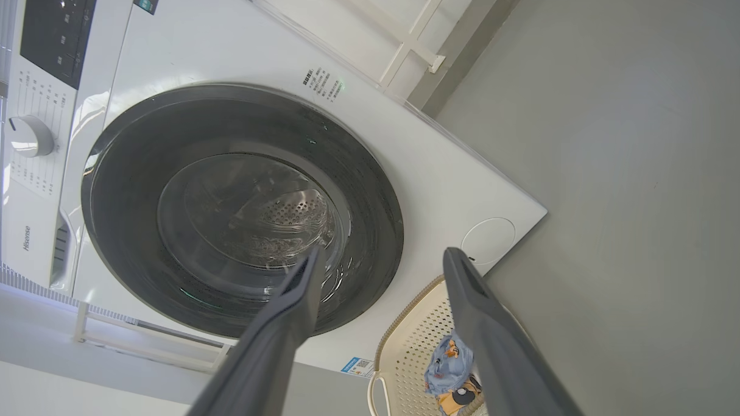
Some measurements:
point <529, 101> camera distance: 72 cm
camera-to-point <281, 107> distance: 33 cm
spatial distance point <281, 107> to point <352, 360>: 59 cm
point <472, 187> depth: 48 cm
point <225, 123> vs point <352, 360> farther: Point <352, 360>
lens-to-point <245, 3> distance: 32 cm
